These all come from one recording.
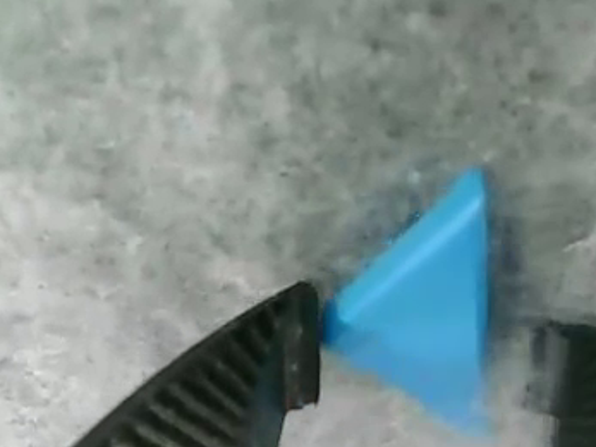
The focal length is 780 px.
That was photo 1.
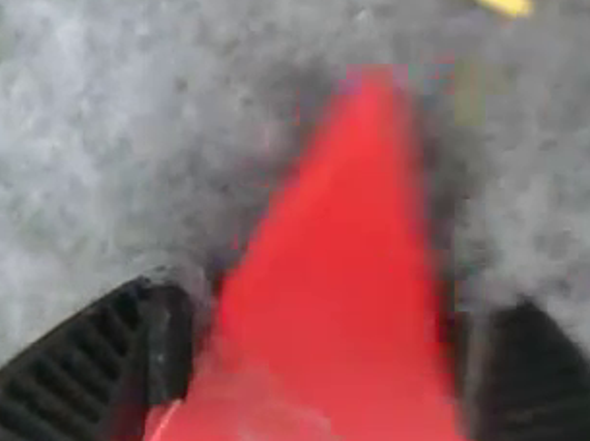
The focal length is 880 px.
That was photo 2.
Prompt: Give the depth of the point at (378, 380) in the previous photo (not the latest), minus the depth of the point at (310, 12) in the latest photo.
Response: 23 millimetres

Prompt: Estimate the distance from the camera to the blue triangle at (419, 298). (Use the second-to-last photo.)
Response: around 103 millimetres

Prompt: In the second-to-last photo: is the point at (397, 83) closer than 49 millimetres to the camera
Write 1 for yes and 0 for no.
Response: 0

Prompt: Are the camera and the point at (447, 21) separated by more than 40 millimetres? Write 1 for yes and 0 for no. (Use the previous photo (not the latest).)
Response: 1

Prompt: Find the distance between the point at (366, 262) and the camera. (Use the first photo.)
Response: around 111 millimetres

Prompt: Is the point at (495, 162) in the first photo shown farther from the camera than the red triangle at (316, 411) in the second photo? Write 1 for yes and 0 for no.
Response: 0

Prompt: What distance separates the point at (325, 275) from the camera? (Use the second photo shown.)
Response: around 114 millimetres

